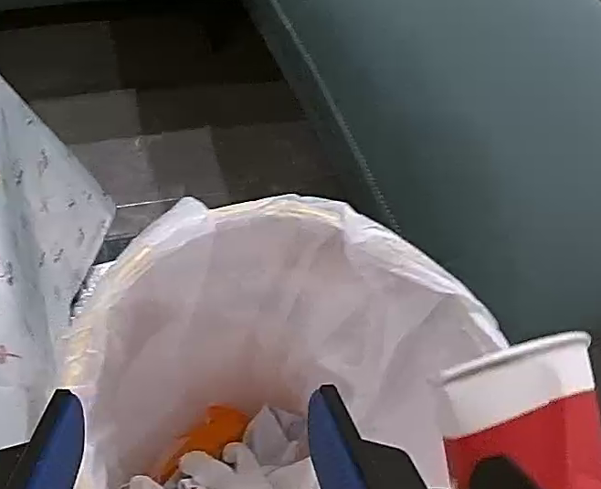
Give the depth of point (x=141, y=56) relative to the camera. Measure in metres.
1.034
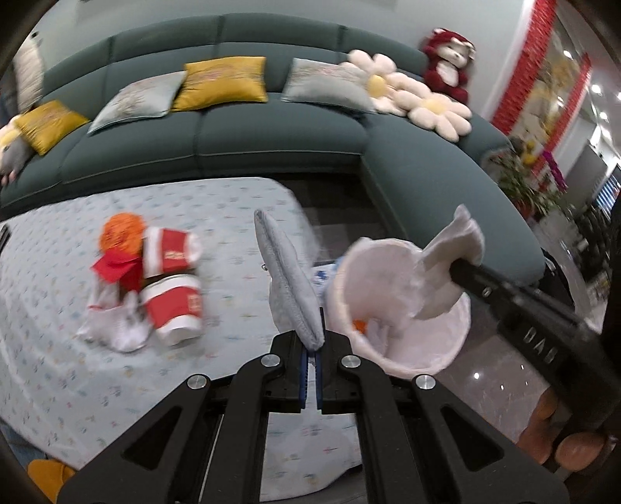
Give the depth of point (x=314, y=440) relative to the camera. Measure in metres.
0.230
